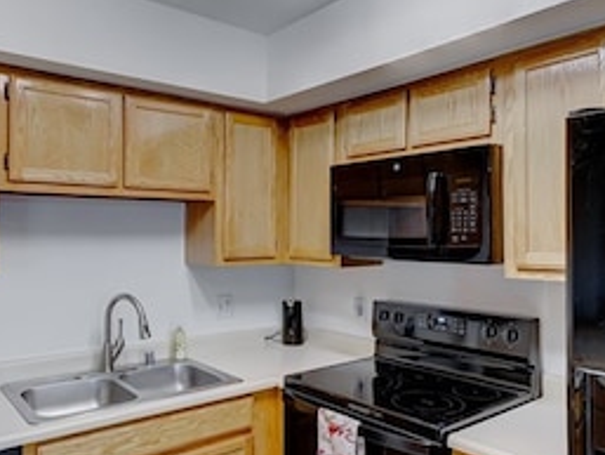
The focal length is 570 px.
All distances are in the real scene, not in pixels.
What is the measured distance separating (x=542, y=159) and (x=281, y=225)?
1.29 m

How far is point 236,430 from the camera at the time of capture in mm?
2186

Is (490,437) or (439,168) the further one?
(439,168)

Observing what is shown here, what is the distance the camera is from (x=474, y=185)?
6.41 feet

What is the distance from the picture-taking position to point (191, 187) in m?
2.45

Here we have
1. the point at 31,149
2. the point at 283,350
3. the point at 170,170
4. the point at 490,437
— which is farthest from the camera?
the point at 283,350

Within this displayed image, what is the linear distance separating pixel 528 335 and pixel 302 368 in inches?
35.4

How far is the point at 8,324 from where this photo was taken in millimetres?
2230

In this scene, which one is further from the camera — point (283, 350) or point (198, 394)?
point (283, 350)

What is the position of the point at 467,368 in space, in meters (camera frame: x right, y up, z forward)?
(0.64, -0.56, 2.29)

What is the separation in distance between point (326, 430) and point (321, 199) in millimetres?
1050

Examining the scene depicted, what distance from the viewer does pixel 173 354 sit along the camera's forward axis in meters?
2.63

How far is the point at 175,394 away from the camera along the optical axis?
80.3 inches

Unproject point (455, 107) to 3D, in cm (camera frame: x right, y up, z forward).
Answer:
(55, 44, 211)

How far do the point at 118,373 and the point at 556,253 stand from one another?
1.76m

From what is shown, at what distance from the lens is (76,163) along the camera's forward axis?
83.0 inches

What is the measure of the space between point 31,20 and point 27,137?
1.32 feet

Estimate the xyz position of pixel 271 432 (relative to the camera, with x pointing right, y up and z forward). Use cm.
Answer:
(-13, -83, 229)

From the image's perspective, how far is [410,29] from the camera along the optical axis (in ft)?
6.32

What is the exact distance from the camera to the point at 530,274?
1882 millimetres

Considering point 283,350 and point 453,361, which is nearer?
point 453,361

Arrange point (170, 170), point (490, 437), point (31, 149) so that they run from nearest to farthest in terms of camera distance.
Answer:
1. point (490, 437)
2. point (31, 149)
3. point (170, 170)

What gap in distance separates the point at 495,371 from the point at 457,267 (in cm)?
46
